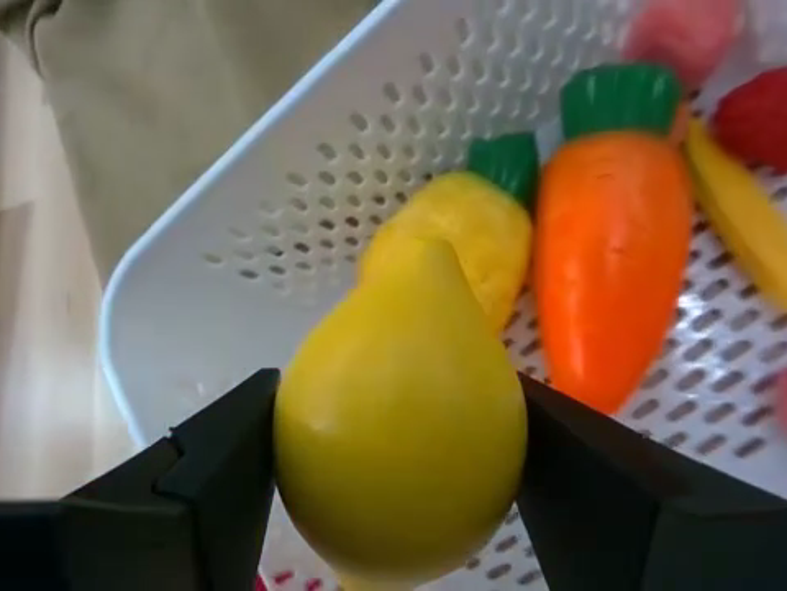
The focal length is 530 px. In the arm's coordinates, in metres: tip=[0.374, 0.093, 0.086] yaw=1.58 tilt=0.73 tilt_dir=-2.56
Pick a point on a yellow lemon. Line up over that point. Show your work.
Yellow lemon: pixel (400, 394)
Spot straight below the gripper: (388, 392)
Offset right in the picture ≈ 0.012 m
Offset up in the picture ≈ -0.003 m
Picture right, in the arm's axes = (cos(yaw), sin(yaw)) = (cos(1.58), sin(1.58)) = (-0.009, 1.000)
Picture up, in the arm's axes = (-sin(yaw), cos(yaw)) = (-1.000, -0.009)
Move = offset right · picture right + offset up · picture up = 0.012 · (-0.009, 1.000) + (-0.003) · (-1.000, -0.009) = (0.003, 0.012) m
Target = tip + move = (0.374, 0.093) + (0.003, 0.012) = (0.377, 0.105) m
Length of the move = √(0.003² + 0.012²) = 0.012 m
Lined up before moving (within 0.02 m)? 0.012 < 0.02, so yes
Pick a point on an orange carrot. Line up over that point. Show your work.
Orange carrot: pixel (614, 247)
Spot straight below the gripper: (388, 392)
Offset right in the picture ≈ 0.046 m
Offset up in the picture ≈ 0.038 m
Picture right, in the arm's axes = (cos(yaw), sin(yaw)) = (cos(1.58), sin(1.58)) = (-0.009, 1.000)
Picture up, in the arm's axes = (-sin(yaw), cos(yaw)) = (-1.000, -0.009)
Move = offset right · picture right + offset up · picture up = 0.046 · (-0.009, 1.000) + 0.038 · (-1.000, -0.009) = (-0.038, 0.046) m
Target = tip + move = (0.374, 0.093) + (-0.038, 0.046) = (0.336, 0.139) m
Length of the move = √((-0.038)² + 0.046²) = 0.060 m
Lined up before moving (within 0.02 m)? 0.060 ≥ 0.02, so no
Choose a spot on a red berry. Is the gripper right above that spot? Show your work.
Red berry: pixel (769, 115)
Spot straight below the gripper: (388, 392)
Offset right in the picture ≈ 0.088 m
Offset up in the picture ≈ 0.072 m
Picture right, in the arm's axes = (cos(yaw), sin(yaw)) = (cos(1.58), sin(1.58)) = (-0.009, 1.000)
Picture up, in the arm's axes = (-sin(yaw), cos(yaw)) = (-1.000, -0.009)
Move = offset right · picture right + offset up · picture up = 0.088 · (-0.009, 1.000) + 0.072 · (-1.000, -0.009) = (-0.073, 0.087) m
Target = tip + move = (0.374, 0.093) + (-0.073, 0.087) = (0.301, 0.180) m
Length of the move = √((-0.073)² + 0.087²) = 0.114 m
Lined up (within 0.02 m)? 0.114 ≥ 0.02, so no
